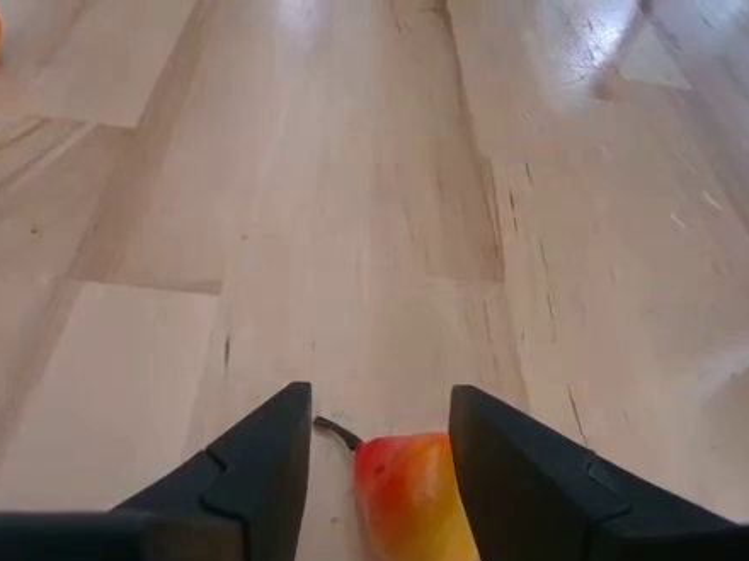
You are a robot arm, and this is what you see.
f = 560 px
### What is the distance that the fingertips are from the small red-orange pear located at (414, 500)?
Roughly 2.1 centimeters

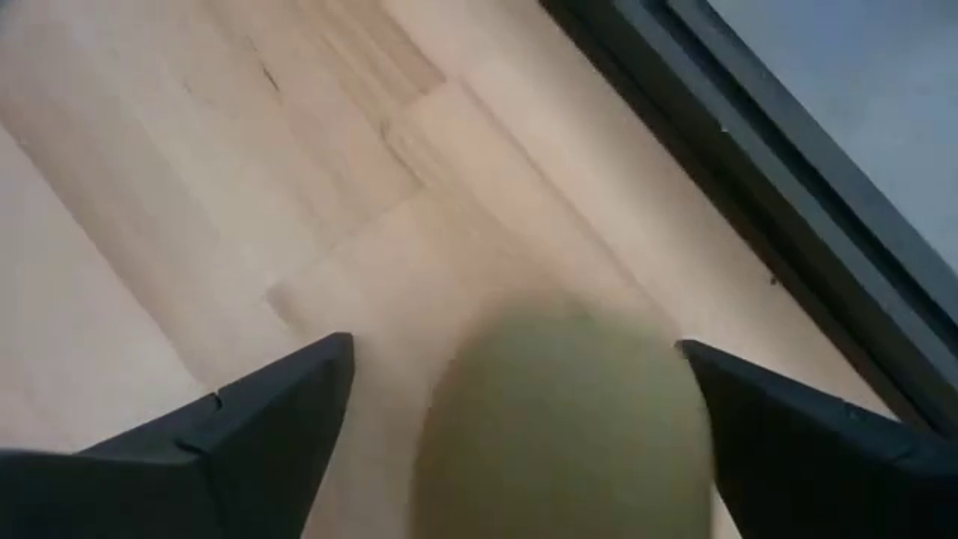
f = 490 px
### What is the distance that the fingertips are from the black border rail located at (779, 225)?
Roughly 7.4 centimeters

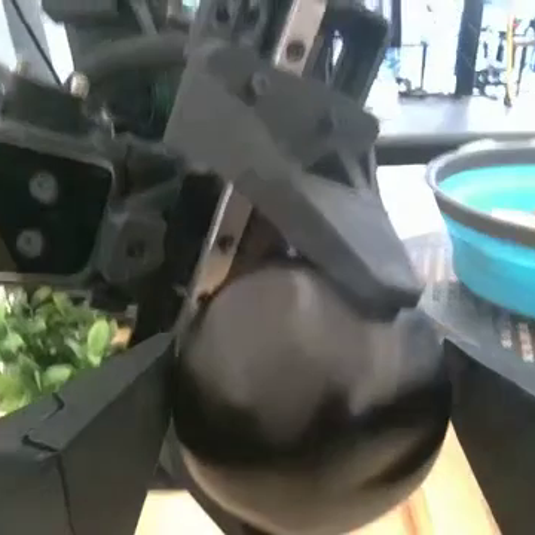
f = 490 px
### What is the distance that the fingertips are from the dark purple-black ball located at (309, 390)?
Roughly 3.1 centimeters

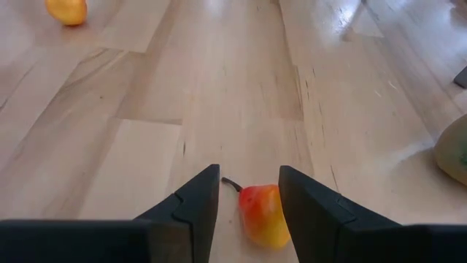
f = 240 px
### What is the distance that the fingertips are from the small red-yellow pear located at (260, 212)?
Roughly 2.0 centimeters

